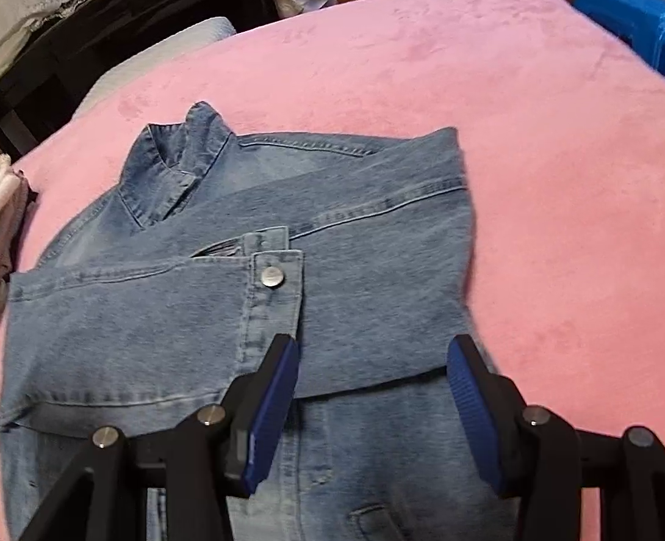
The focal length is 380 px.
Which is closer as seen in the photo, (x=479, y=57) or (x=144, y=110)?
(x=479, y=57)

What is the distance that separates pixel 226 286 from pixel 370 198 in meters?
0.135

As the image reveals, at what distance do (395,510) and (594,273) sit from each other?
20.2 centimetres

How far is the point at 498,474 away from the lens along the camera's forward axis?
0.064 metres

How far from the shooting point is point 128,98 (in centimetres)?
56.1

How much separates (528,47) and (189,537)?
535 millimetres

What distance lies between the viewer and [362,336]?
237 millimetres

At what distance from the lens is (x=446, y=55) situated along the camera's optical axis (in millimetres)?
389

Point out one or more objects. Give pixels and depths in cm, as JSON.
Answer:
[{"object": "jacket", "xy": [224, 326], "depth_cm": 27.1}, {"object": "pink bed", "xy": [585, 167], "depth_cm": 25.8}]

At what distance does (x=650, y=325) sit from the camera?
0.181 m

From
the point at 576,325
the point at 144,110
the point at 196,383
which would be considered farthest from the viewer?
the point at 144,110

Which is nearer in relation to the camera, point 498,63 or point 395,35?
point 498,63

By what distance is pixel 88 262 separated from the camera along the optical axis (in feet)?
1.189

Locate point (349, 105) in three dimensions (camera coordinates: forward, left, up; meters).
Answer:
(0.375, -0.016, 0.178)

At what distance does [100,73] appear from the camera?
1.117 meters

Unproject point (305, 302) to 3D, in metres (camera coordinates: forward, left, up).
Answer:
(0.265, 0.019, -0.023)

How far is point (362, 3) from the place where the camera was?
21.16 inches

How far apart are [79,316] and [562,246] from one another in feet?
1.472
